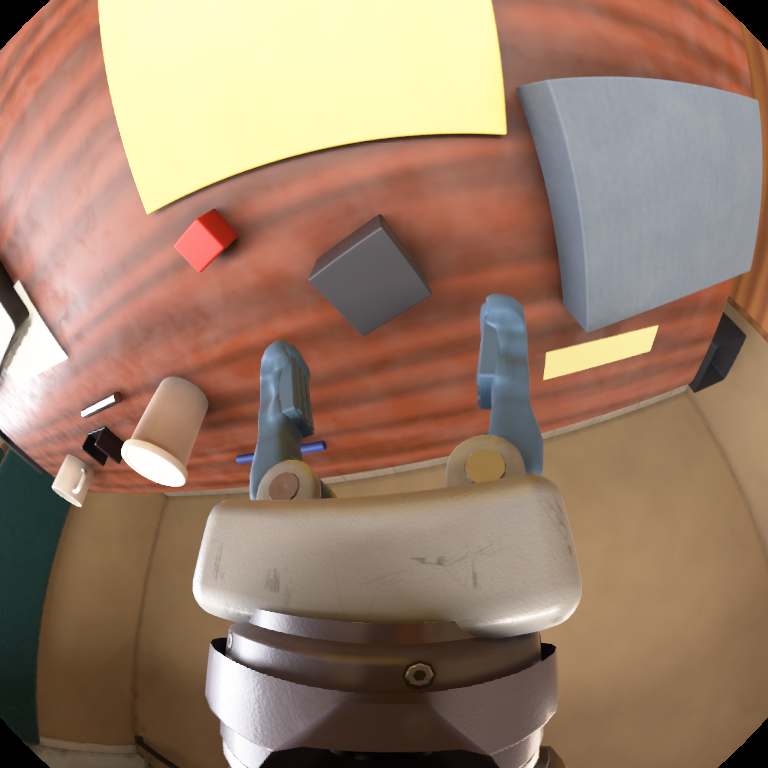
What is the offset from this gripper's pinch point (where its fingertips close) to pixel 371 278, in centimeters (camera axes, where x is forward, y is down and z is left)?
(6.7, -4.9, 1.0)

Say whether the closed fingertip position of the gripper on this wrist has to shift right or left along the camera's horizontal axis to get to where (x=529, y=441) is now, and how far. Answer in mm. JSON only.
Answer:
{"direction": "right", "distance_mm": 33}

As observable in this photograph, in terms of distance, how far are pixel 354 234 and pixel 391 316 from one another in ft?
0.21

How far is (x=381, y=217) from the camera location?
0.18 meters

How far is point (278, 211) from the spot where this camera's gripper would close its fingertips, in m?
0.14

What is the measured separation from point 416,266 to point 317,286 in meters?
0.07

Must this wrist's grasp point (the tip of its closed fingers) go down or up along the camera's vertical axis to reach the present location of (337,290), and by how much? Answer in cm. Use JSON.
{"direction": "up", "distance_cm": 4.2}

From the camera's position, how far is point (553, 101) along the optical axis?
97mm

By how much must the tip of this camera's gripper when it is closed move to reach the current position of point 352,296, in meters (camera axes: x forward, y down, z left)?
(0.076, -0.039, 0.023)

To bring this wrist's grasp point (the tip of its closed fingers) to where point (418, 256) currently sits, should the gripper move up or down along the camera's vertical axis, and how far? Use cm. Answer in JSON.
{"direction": "up", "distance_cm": 7.5}

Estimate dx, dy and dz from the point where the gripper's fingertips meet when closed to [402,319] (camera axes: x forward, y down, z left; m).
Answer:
(0.132, -0.035, -0.014)

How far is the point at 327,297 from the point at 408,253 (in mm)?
63

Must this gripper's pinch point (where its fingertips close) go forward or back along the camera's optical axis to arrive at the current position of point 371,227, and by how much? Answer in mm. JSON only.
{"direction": "forward", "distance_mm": 53}

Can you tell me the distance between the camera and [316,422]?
347 mm

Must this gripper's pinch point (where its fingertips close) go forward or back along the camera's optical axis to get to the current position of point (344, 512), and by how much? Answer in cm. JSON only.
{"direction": "back", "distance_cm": 7.2}

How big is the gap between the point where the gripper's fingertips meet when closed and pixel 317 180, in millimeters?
133

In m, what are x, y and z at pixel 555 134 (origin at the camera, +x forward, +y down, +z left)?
(0.117, -0.146, -0.100)

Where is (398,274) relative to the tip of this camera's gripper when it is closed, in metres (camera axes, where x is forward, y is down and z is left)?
(0.066, -0.051, -0.008)

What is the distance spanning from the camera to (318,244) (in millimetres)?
203

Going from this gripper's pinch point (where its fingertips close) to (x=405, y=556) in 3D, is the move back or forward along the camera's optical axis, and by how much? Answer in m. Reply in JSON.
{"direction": "back", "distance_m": 0.080}
